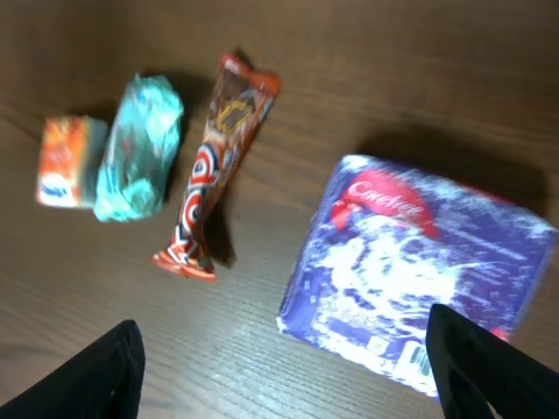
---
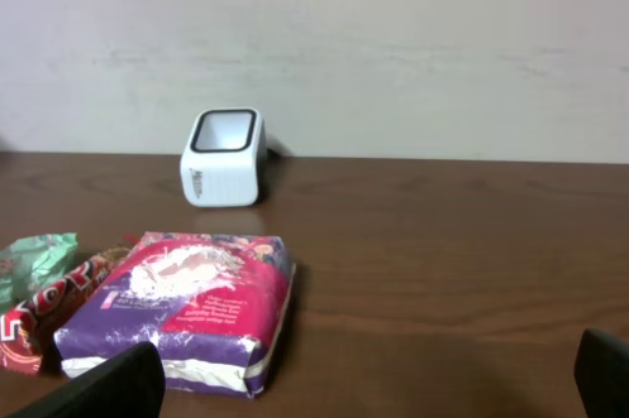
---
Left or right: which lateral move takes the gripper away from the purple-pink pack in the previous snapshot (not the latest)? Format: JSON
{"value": "left"}
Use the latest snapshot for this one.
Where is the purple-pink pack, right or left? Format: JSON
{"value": "left"}
